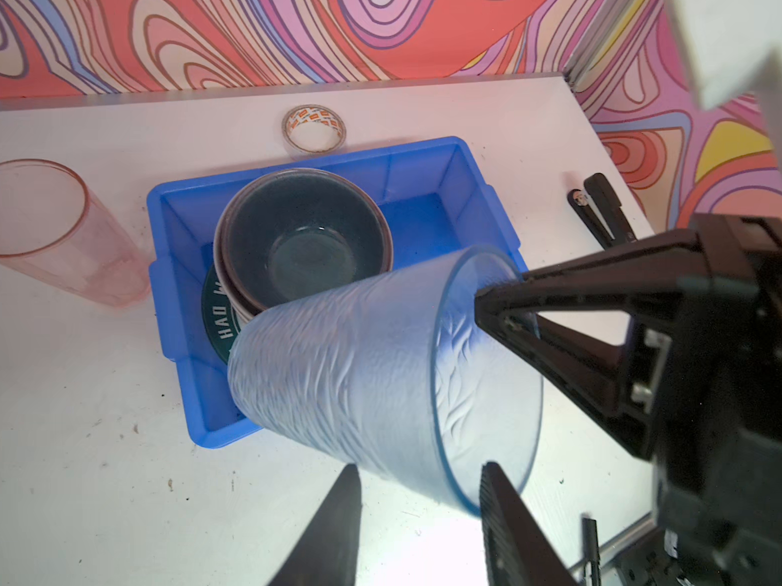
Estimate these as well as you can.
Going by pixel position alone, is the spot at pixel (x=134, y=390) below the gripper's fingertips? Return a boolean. False
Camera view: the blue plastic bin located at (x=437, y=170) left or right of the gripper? right
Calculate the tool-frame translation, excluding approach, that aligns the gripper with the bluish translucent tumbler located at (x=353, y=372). 19 millimetres to the left, 21 millimetres up
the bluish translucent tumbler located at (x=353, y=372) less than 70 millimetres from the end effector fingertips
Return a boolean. True
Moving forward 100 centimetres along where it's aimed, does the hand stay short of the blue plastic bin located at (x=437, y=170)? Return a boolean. False
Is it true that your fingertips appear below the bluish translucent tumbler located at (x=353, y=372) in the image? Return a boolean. True
